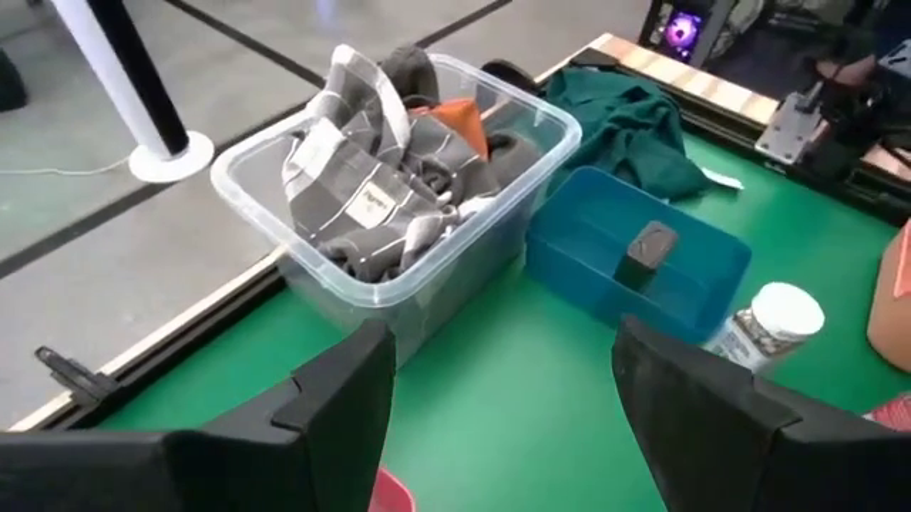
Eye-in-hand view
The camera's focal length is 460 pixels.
distance left right from fingers to the white jar at (770, 327) (m)? Leave out the unit. Positive means left.
=> -0.217
distance camera the white jar at (770, 327)
[m] Leave out the unit.
=> 0.334
